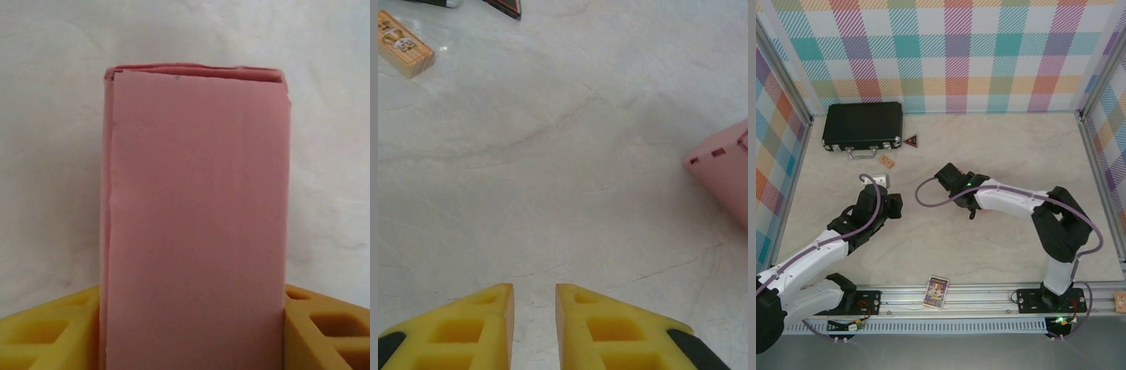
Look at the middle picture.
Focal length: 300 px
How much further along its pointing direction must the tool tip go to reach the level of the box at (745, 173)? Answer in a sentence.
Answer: Projected onto the approach axis, the distance from the fingertips to the box at (745, 173) comes to 15.1 centimeters.
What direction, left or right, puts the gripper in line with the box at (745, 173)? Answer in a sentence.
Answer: Measured against the claw, the box at (745, 173) lies right.
